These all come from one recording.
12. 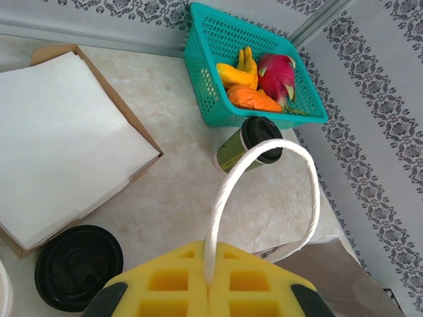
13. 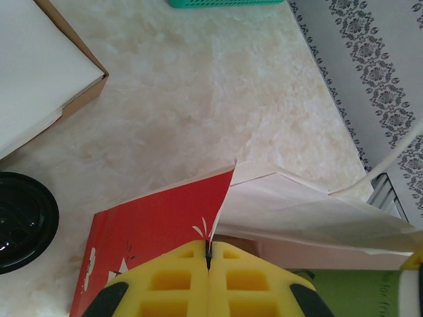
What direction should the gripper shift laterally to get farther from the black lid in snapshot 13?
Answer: right
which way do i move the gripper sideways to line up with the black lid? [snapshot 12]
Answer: left
